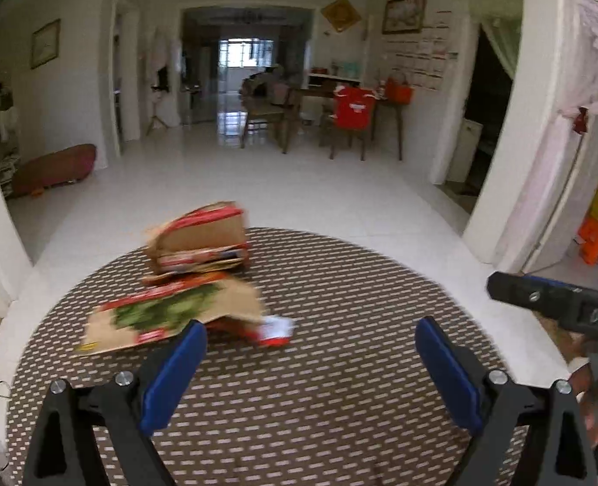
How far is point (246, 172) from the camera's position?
2.291 meters

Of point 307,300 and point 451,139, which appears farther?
point 451,139

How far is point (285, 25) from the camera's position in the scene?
352.9 cm

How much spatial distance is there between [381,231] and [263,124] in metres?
2.478

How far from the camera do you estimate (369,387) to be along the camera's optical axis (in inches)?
8.58

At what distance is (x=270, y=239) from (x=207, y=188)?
1.822 m

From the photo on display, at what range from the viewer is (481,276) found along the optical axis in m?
1.412

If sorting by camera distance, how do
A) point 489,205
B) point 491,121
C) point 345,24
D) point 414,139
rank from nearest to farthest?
1. point 489,205
2. point 491,121
3. point 414,139
4. point 345,24

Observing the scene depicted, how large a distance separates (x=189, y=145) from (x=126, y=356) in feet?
10.308

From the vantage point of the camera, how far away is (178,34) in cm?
276.1

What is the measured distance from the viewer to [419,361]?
9.42 inches

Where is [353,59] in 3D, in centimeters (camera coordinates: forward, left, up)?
(352.1, -84.5, 294.5)

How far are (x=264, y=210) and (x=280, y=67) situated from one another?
359.1 cm

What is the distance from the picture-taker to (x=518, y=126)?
107.5 centimetres

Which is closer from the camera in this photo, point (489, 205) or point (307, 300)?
point (307, 300)

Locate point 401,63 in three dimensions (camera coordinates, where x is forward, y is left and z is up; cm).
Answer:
(261.3, -124.2, 224.1)

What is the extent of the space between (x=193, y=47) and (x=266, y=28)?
4.249 ft

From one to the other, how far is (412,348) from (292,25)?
507.1cm

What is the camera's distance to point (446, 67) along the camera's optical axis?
1947 mm

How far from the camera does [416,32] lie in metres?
2.168

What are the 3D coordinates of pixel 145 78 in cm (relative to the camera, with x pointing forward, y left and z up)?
(290.2, 227.5, 239.7)

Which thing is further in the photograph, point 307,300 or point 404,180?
point 404,180

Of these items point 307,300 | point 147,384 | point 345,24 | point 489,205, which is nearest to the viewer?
point 147,384
